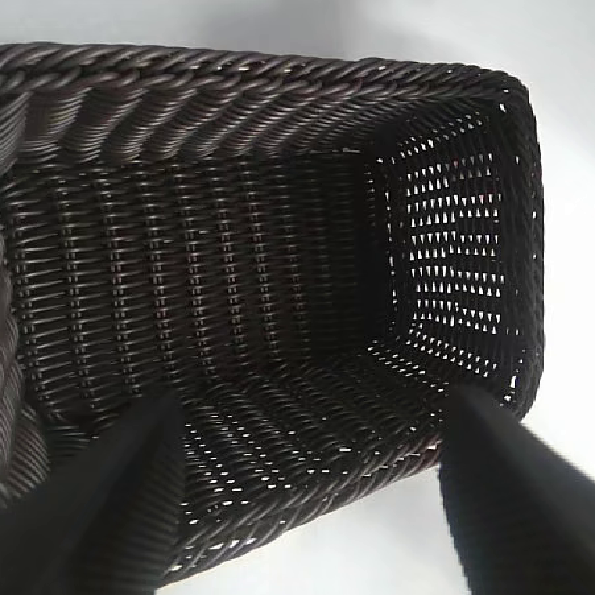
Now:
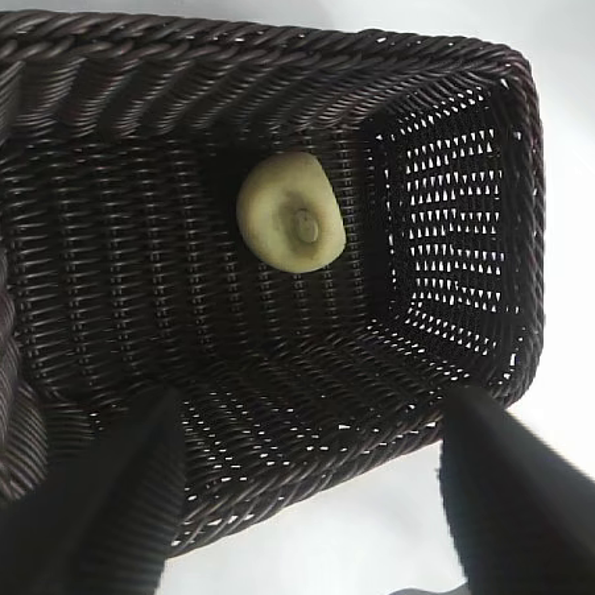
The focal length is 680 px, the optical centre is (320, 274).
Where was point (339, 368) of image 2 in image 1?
[340, 390]
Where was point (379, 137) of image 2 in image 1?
[379, 160]
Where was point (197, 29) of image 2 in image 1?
[201, 59]
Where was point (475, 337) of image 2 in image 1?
[476, 358]
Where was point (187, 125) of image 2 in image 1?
[191, 150]
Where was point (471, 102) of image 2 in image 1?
[470, 126]
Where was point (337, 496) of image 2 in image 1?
[339, 521]
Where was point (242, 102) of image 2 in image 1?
[244, 127]
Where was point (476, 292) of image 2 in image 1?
[477, 313]
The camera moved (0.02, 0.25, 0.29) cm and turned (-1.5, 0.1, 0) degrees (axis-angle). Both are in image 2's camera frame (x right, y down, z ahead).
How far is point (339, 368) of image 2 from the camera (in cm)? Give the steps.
Same point in image 1: (340, 390)
Lens distortion: small
Without the rotation = (340, 390) rotated by (1.5, -0.1, 0) degrees = (339, 372)
Disparity in y = 372 - 368 = 4 px, too small to triangulate
Depth by eye: about 37.1 cm
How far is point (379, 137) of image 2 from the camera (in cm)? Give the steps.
Same point in image 1: (379, 160)
Lens distortion: small
Without the rotation = (379, 160) rotated by (1.5, -0.1, 0) degrees = (378, 142)
Disparity in y = 142 - 137 = 5 px, too small to triangulate
Depth by eye: about 41.3 cm
